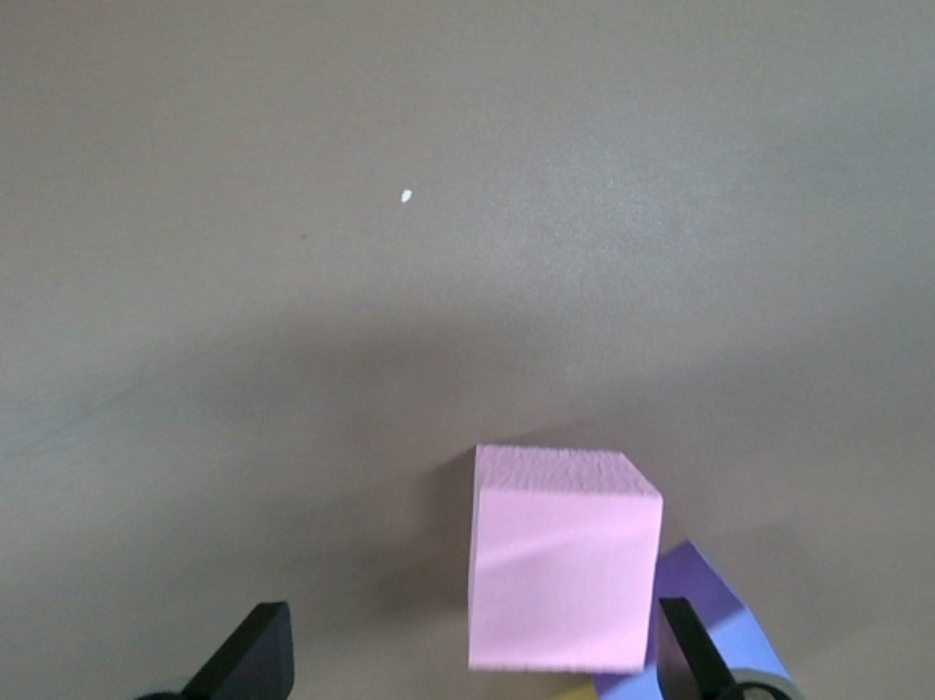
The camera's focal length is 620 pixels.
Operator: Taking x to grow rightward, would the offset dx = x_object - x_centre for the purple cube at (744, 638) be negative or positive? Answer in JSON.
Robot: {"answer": "positive"}
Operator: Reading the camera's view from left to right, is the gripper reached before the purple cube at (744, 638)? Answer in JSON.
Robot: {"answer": "yes"}
